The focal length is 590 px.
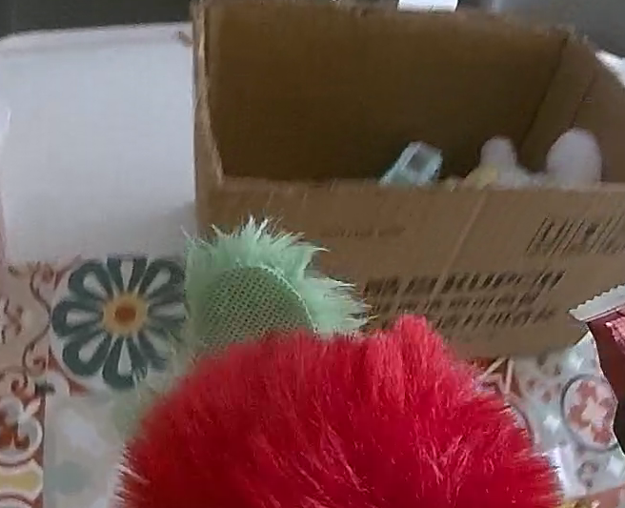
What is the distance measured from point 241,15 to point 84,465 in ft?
0.814

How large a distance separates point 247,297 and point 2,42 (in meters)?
0.548

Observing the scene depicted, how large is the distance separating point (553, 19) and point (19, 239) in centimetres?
64.2

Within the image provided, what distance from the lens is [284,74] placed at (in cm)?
32.5

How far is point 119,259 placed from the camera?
0.358 m

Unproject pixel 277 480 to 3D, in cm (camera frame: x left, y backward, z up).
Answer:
(0.4, -6.8, -2.8)

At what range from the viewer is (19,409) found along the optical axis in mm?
288

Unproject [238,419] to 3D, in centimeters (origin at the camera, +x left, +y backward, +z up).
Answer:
(1.0, -7.8, -2.3)

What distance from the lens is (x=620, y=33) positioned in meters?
0.673

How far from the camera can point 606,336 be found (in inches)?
5.29

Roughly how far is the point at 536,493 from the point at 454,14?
0.292 metres

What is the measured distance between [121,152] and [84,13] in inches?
8.43

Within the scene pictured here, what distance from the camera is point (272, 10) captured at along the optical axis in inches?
11.44

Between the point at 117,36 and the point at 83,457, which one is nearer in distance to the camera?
the point at 83,457

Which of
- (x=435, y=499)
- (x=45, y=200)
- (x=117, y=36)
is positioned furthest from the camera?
(x=117, y=36)

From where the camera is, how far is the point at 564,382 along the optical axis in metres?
0.340

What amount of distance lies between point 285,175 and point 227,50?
0.106m

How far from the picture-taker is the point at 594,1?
65.2cm

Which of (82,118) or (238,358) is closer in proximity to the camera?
(238,358)

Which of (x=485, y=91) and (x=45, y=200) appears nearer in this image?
(x=485, y=91)

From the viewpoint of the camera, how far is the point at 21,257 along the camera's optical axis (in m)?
0.351

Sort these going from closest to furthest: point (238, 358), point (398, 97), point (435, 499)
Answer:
1. point (435, 499)
2. point (238, 358)
3. point (398, 97)

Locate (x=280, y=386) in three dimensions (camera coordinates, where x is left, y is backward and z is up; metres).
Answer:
(0.005, -0.083, -0.019)
